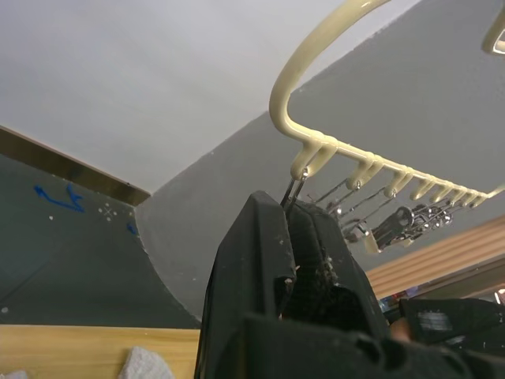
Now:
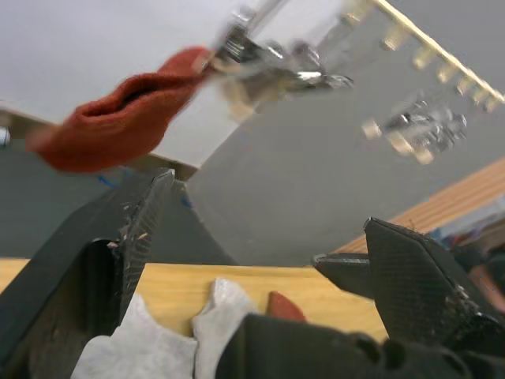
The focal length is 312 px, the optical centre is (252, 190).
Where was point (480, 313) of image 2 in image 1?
on the gripper
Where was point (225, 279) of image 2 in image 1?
[145, 348]
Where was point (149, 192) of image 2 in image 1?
on the gripper
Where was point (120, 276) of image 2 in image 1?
on the gripper
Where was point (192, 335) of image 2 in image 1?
out of view
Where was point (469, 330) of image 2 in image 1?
on the gripper
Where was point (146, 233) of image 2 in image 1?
on the gripper
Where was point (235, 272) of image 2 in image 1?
[160, 340]
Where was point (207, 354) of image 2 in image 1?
out of view
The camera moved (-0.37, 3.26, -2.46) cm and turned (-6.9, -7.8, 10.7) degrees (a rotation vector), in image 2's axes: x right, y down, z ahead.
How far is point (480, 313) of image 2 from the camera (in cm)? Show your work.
Match in image 1: it moves with the camera, so can't triangulate
Depth by eye: about 6.2 cm
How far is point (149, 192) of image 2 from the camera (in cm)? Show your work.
Match in image 1: it moves with the camera, so can't triangulate
Depth by eye: about 7.7 cm
